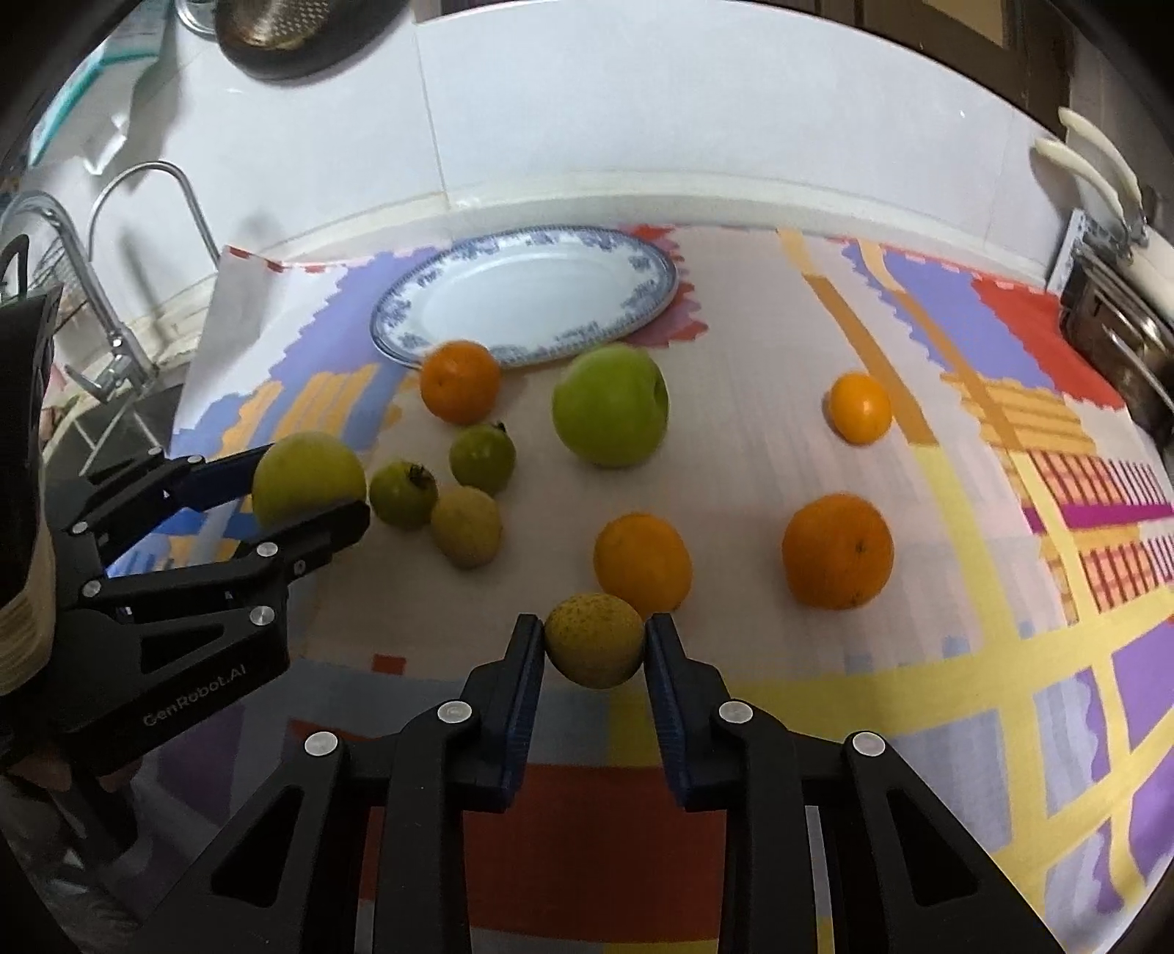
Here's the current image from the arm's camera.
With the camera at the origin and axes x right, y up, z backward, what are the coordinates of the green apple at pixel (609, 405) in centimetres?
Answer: (0.6, 3.7, -16.4)
